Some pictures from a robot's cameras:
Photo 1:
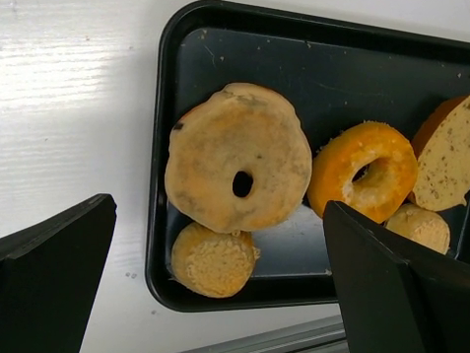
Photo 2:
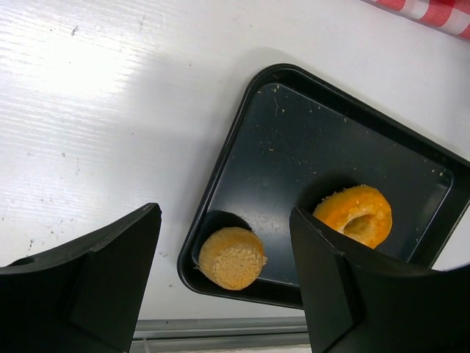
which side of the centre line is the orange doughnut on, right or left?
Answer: right
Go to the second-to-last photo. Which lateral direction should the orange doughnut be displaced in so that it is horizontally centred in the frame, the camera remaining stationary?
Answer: left
